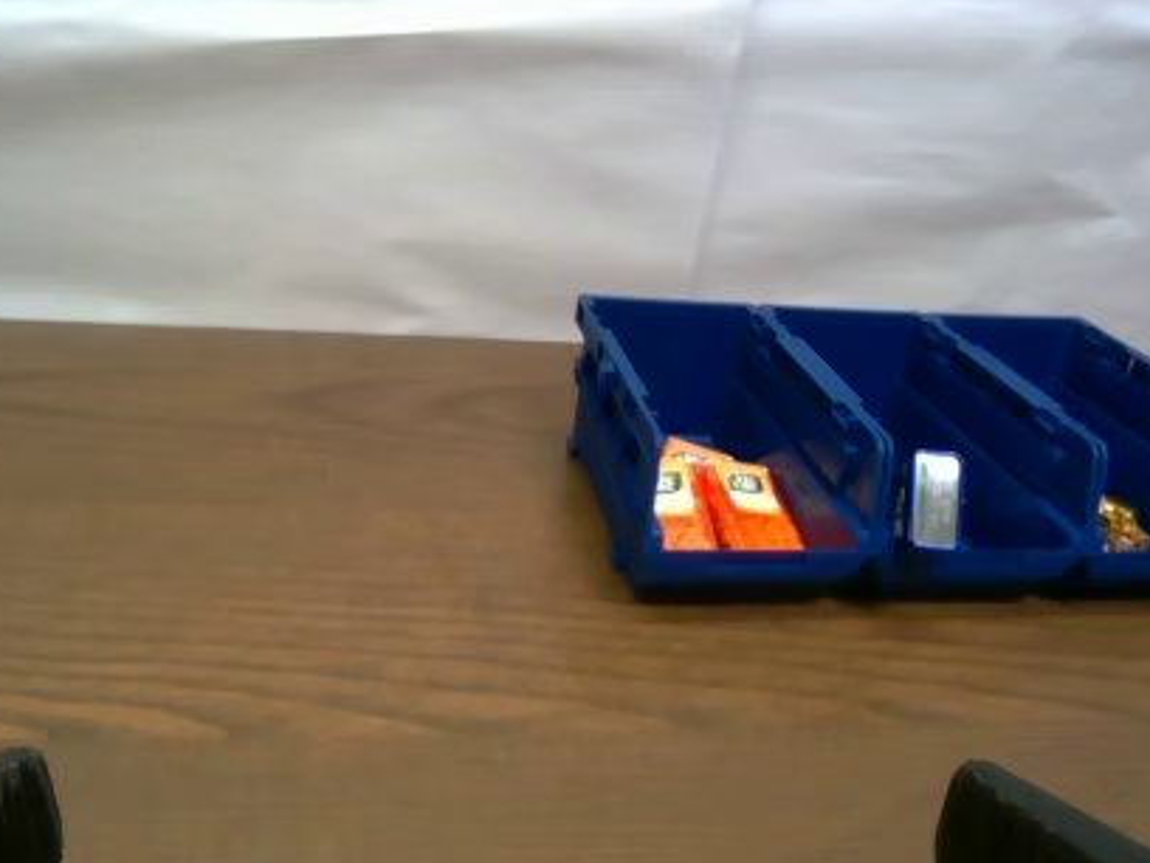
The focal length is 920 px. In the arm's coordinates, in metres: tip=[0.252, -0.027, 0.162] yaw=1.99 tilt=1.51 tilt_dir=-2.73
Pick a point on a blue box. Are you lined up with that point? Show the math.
Blue box: at (821, 390)
Going straight down, the gripper lands: below the image
Offset right in the image ≈ 0.139 m
Offset up in the image ≈ 0.311 m
Image right, in the arm's axes = (cos(yaw), sin(yaw)) = (cos(1.99), sin(1.99)) = (-0.407, 0.913)
Image up, in the arm's axes = (-sin(yaw), cos(yaw)) = (-0.913, -0.407)
Move = offset right · image right + offset up · image up = 0.139 · (-0.407, 0.913) + 0.311 · (-0.913, -0.407) = (-0.341, 0.000) m
Target = tip + move = (0.252, -0.027) + (-0.341, 0.000) = (-0.089, -0.027) m
Distance to move = √((-0.341)² + 0.000²) = 0.341 m
Lined up (within 0.02 m)? 0.341 ≥ 0.02, so no
